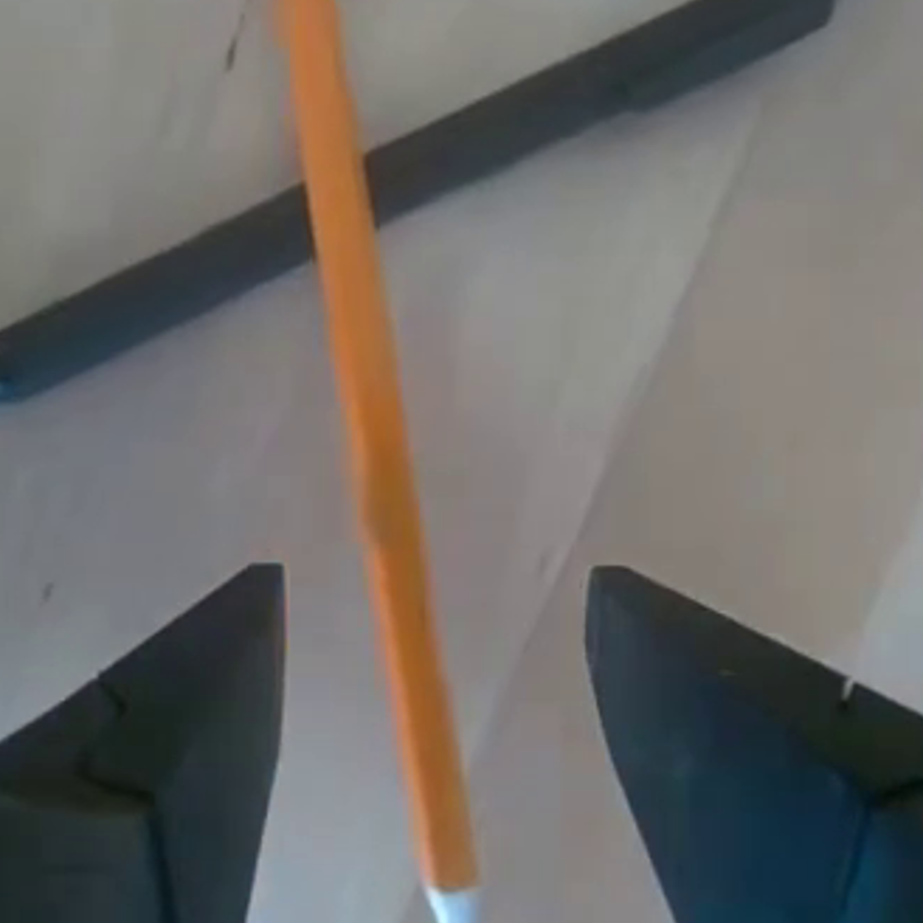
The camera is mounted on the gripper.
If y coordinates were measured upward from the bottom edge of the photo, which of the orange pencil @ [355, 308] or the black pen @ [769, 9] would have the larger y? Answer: the black pen
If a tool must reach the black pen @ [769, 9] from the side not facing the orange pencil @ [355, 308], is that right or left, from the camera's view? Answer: right
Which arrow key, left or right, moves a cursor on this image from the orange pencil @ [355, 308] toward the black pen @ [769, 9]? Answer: right
